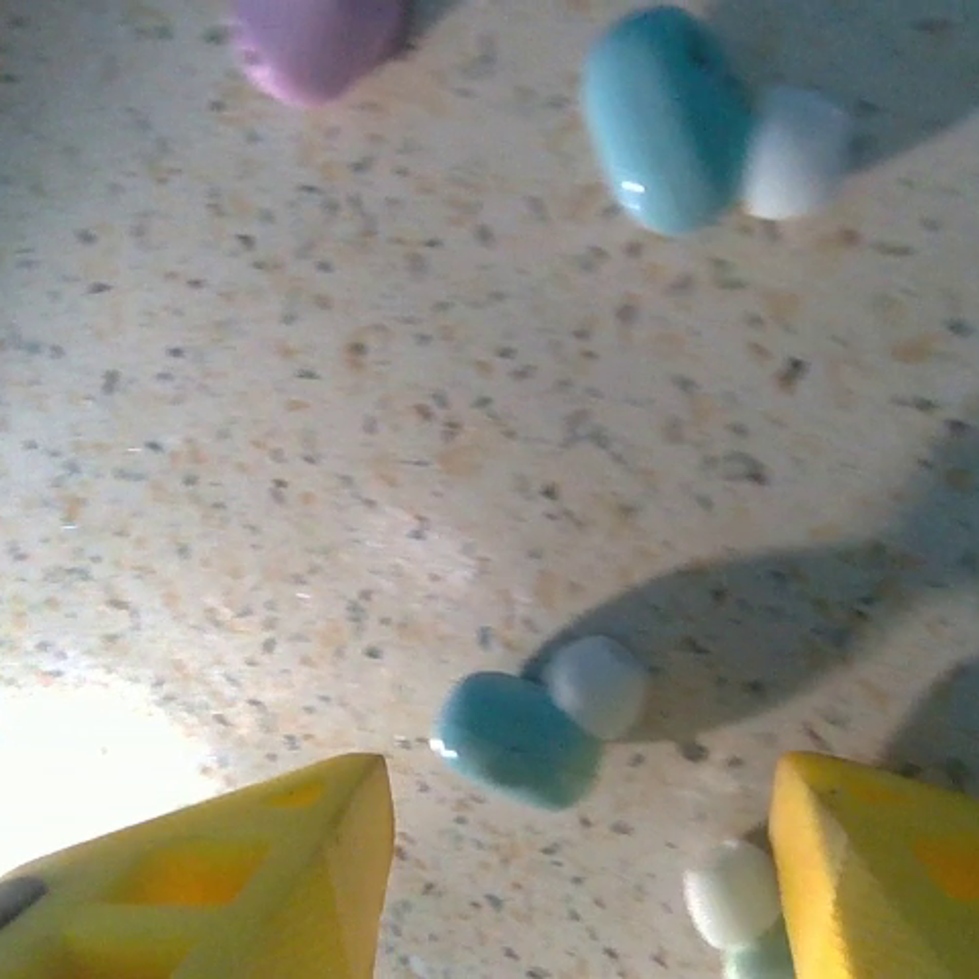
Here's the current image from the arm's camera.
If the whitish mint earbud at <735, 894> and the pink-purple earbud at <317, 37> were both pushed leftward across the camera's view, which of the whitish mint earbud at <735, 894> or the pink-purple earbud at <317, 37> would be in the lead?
The pink-purple earbud
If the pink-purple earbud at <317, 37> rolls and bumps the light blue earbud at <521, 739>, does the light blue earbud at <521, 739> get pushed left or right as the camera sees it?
Right
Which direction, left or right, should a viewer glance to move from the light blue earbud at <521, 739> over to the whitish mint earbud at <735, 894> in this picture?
Right
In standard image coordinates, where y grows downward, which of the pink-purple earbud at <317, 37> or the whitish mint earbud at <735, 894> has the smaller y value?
The pink-purple earbud
